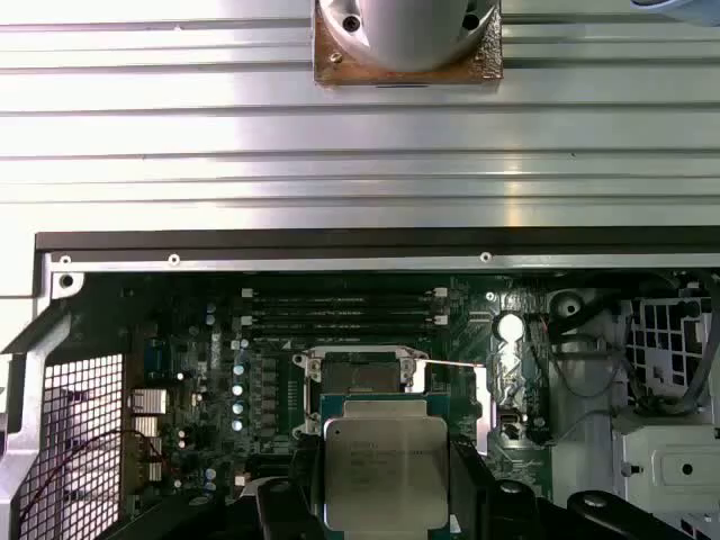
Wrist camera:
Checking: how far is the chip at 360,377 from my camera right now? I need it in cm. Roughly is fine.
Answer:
33 cm
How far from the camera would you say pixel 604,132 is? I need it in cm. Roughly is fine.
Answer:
38 cm
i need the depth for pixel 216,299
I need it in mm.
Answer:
345 mm
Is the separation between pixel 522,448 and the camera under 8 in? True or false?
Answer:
false
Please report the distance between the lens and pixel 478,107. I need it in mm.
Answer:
377 mm
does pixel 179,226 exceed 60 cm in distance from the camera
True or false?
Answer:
false
